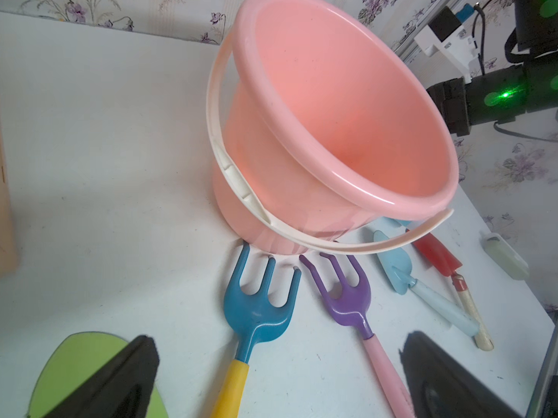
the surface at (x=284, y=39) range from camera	23.9 cm
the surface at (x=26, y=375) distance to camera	18.5 cm
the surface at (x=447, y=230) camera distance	52.3 cm
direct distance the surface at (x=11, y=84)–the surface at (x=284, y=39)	27.8 cm
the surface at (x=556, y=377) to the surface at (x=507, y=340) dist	11.5 cm
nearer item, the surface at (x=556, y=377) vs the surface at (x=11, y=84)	The surface at (x=11, y=84)
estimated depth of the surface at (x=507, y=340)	46.3 cm
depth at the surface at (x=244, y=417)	23.4 cm
